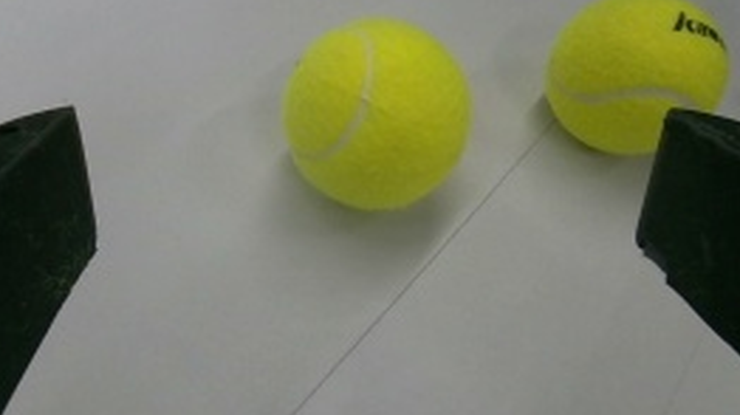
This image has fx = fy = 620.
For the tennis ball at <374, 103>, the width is sixty-one millimetres.
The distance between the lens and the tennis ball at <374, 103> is one hundred eighty-eight millimetres.
